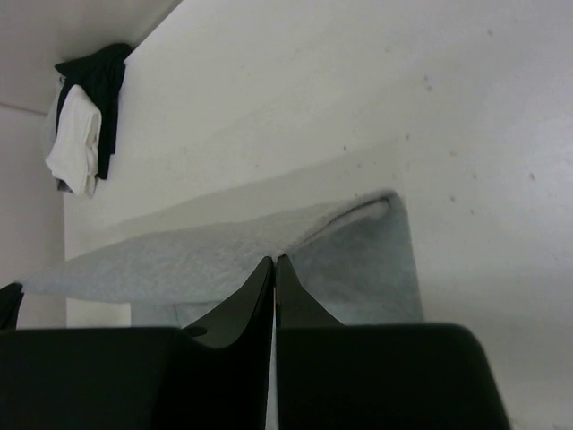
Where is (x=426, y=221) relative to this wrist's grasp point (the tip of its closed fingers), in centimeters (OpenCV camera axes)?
(10.1, -1.7, 9.3)

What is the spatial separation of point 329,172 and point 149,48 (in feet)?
1.26

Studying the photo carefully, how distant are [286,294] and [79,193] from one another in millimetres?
638

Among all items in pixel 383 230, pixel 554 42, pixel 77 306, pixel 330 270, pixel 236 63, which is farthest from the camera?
pixel 77 306

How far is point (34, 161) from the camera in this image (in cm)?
77.7

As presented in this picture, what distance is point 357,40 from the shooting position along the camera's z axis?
28.3cm

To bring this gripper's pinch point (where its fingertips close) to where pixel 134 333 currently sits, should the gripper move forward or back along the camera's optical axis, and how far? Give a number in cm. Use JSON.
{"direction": "back", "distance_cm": 11.5}

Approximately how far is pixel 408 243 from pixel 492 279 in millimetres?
57

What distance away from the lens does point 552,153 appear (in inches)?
7.77

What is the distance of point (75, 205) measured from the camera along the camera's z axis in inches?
27.23

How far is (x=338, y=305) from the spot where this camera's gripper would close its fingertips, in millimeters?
150

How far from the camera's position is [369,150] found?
273mm

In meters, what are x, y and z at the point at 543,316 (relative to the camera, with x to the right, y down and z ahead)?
(0.145, 0.056, 0.197)

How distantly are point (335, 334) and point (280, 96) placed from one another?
1.081 feet

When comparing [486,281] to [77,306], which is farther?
[77,306]

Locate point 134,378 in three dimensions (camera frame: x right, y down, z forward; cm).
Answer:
(-1.4, 1.4, 3.1)

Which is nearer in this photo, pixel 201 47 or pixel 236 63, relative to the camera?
pixel 236 63

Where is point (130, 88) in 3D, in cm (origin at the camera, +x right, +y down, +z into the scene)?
(-24.7, -20.3, 54.7)

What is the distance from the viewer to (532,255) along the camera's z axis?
20.2 centimetres

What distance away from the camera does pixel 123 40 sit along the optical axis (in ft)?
1.87

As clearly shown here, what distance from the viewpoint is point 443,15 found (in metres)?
0.24

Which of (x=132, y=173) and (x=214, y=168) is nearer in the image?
(x=214, y=168)

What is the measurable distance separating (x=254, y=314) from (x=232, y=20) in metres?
0.39

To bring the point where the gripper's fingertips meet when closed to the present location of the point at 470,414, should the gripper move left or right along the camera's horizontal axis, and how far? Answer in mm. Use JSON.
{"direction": "right", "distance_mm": 20}

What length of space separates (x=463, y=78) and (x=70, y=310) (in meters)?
0.77

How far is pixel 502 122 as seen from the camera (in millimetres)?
214

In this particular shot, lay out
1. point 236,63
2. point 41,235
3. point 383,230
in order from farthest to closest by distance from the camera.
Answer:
point 41,235, point 236,63, point 383,230
